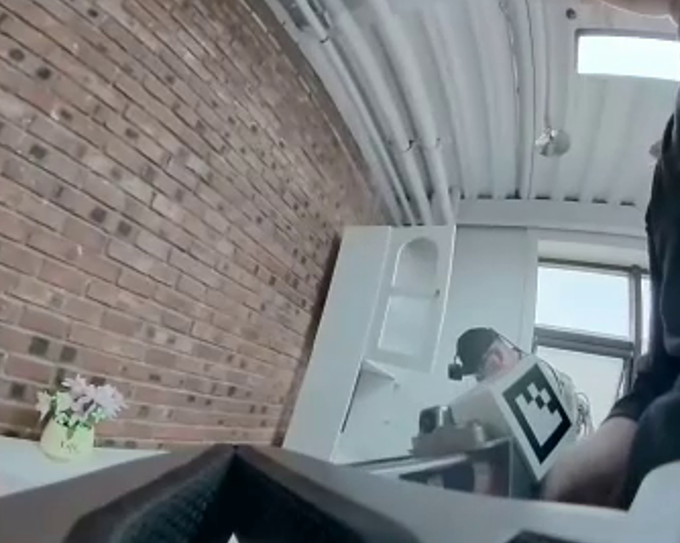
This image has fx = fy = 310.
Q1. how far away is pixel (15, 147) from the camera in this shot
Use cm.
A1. Estimated at 38.9 cm.

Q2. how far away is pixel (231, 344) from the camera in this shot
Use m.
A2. Approximately 1.040 m.

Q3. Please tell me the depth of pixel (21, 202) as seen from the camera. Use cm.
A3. 41.3 cm or so.

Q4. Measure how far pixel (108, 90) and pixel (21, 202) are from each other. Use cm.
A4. approx 37.5 cm

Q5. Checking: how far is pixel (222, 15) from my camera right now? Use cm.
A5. It's about 92.0 cm away.

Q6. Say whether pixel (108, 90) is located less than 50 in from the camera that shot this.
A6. Yes.

